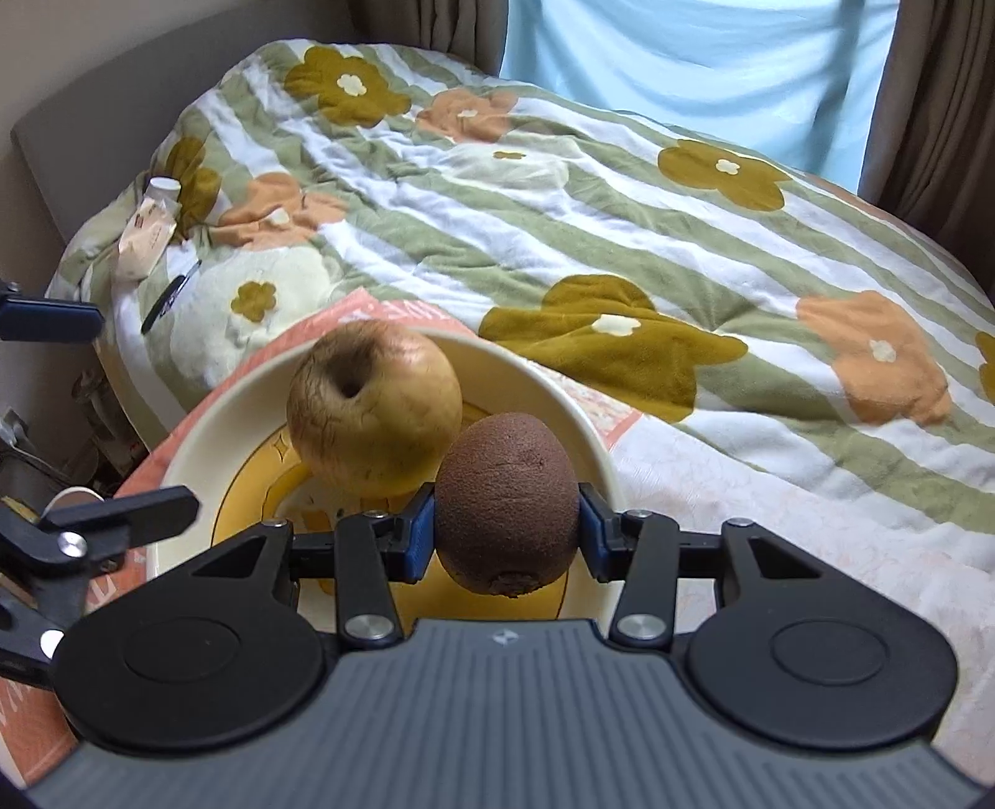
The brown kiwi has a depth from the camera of 11.9 centimeters.
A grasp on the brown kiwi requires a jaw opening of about 3.9 centimeters.
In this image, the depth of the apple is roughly 15.8 centimeters.
